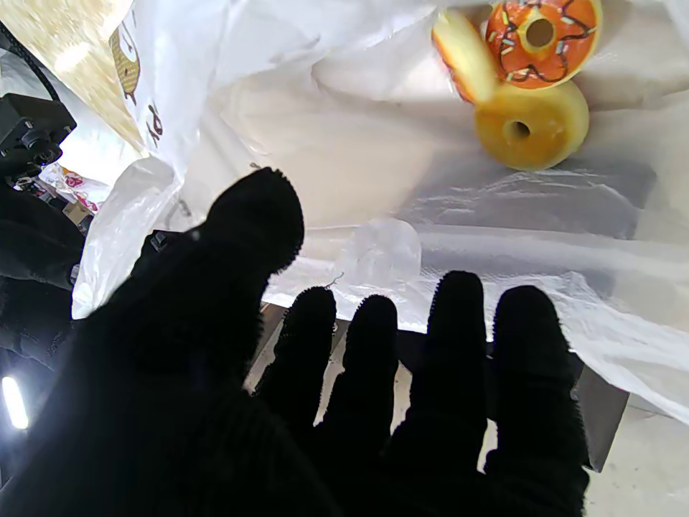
Measured in 3D, the distance from point (x=662, y=468) to point (x=185, y=498) is 0.549 m.
Point (x=183, y=284) lies at roughly 0.062 m from the camera.
Of point (x=252, y=289) and point (x=547, y=402), the camera is farther from point (x=547, y=402).
The distance separating point (x=528, y=467) and point (x=547, y=402) is roughly 0.017 m.
